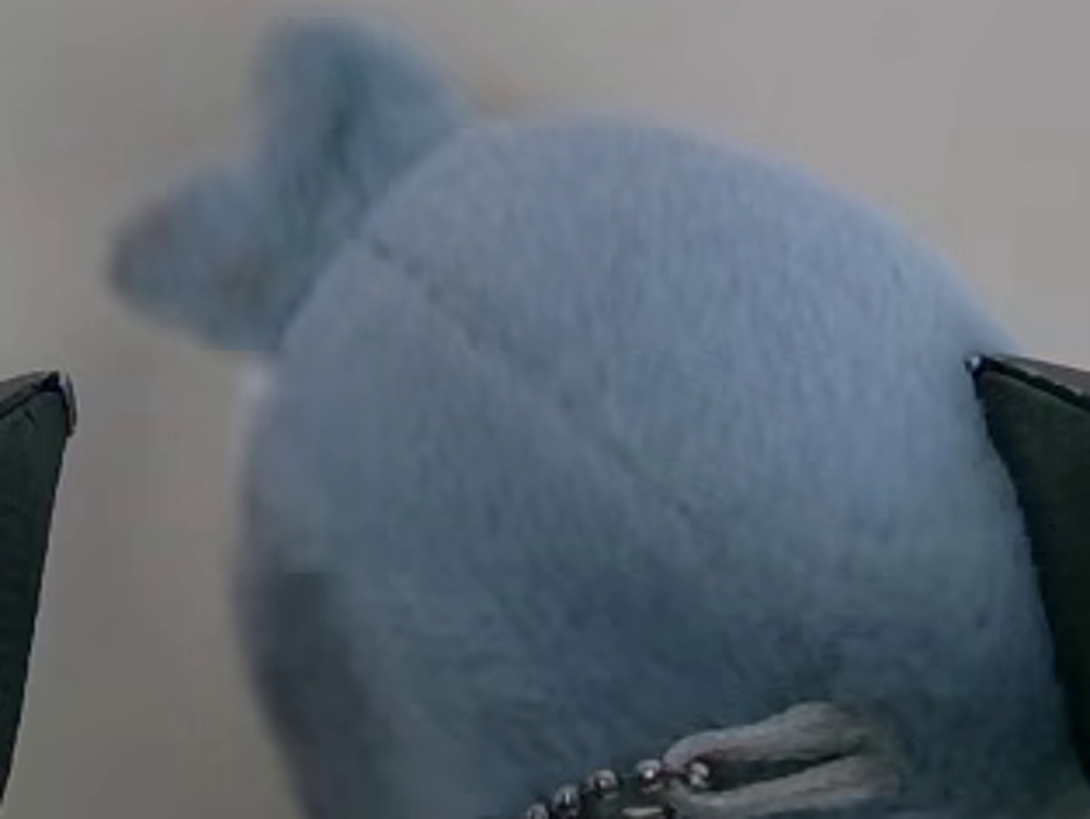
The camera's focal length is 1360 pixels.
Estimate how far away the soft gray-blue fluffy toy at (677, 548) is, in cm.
9.8
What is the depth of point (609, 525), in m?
0.090
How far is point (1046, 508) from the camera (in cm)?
8.8
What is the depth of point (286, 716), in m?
0.101
